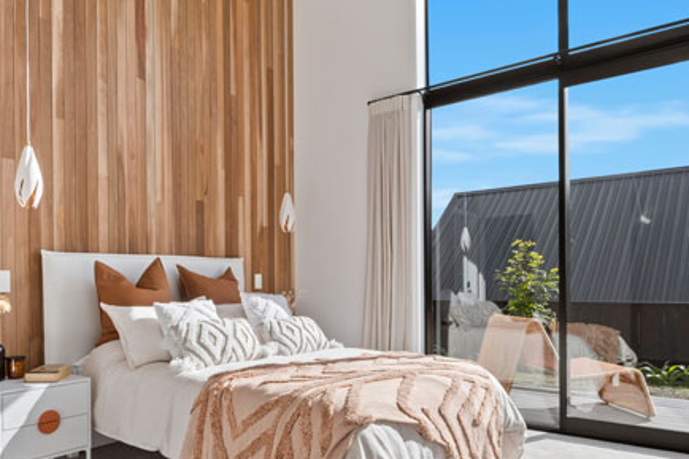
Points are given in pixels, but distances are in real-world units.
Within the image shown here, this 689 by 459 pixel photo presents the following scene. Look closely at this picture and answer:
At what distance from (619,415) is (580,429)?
0.85 feet

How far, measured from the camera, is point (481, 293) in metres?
4.89

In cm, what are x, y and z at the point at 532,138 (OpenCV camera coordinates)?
(129, -62, 478)

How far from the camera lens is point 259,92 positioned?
5507 mm

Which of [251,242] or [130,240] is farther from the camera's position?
[251,242]

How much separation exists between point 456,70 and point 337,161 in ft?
3.90

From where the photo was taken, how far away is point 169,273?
4284 millimetres

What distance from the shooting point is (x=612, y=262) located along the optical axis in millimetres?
4387

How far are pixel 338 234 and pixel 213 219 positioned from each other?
1163 millimetres

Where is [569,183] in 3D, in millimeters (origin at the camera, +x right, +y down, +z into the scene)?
(1473, -292, 4578)

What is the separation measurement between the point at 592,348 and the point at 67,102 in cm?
376

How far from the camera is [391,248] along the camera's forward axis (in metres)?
5.14

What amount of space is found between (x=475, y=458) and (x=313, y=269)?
2.96 metres

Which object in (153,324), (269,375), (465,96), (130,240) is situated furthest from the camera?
(465,96)

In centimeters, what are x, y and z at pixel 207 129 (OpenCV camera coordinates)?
(-109, -78, 494)

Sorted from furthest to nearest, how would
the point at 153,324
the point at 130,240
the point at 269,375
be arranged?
the point at 130,240, the point at 153,324, the point at 269,375

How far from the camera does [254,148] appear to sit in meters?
5.41

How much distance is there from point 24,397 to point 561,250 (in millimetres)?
3489

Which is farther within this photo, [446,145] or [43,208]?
[446,145]

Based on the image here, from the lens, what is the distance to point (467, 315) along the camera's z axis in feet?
16.2

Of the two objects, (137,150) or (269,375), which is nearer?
(269,375)

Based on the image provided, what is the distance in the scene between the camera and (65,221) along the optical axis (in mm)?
3763

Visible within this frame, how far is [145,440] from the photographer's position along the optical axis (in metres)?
3.01
